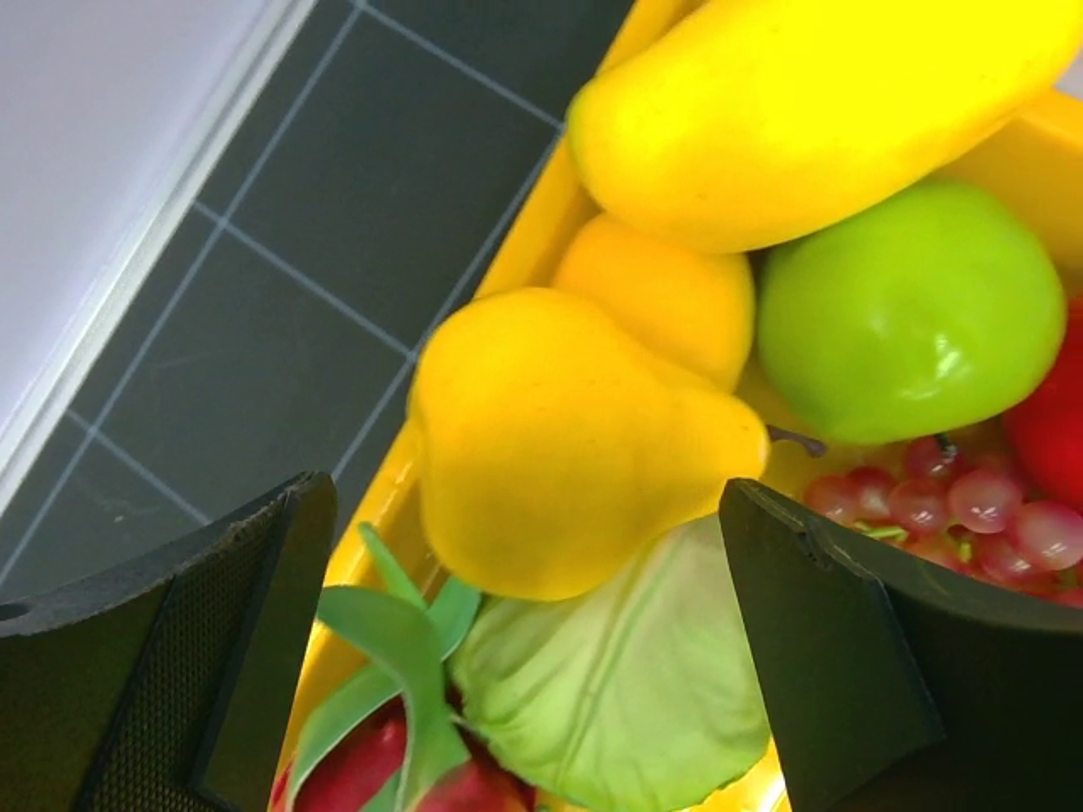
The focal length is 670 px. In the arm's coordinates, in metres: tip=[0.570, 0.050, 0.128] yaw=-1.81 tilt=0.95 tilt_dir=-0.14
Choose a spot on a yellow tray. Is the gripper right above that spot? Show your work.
Yellow tray: at (1033, 161)
Where the gripper would land: (528, 490)
Offset right in the image: about 0.135 m
Offset up in the image: about 0.091 m
Image right, in the arm's axes = (cos(yaw), sin(yaw)) = (cos(-1.81), sin(-1.81)) = (-0.237, -0.972)
Image up, in the arm's axes = (-sin(yaw), cos(yaw)) = (0.972, -0.237)
Move = offset right * image right + offset up * image up = 0.135 * (-0.237, -0.972) + 0.091 * (0.972, -0.237) = (0.056, -0.153) m
Goal = tip + move = (0.570, 0.050) + (0.056, -0.153) = (0.626, -0.103) m
Distance to move = sqrt(0.056^2 + (-0.153)^2) = 0.163 m
Lined up (within 0.02 m)? 0.163 >= 0.02, so no
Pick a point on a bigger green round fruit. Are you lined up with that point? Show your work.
Bigger green round fruit: at (911, 317)
Where the gripper would land: (528, 490)
Offset right in the image: about 0.094 m
Offset up in the image: about 0.044 m
Image right, in the arm's axes = (cos(yaw), sin(yaw)) = (cos(-1.81), sin(-1.81)) = (-0.237, -0.972)
Image up, in the arm's axes = (-sin(yaw), cos(yaw)) = (0.972, -0.237)
Move = offset right * image right + offset up * image up = 0.094 * (-0.237, -0.972) + 0.044 * (0.972, -0.237) = (0.020, -0.102) m
Goal = tip + move = (0.570, 0.050) + (0.020, -0.102) = (0.590, -0.052) m
Distance to move = sqrt(0.020^2 + (-0.102)^2) = 0.104 m
Lined up (within 0.02 m)? 0.104 >= 0.02, so no
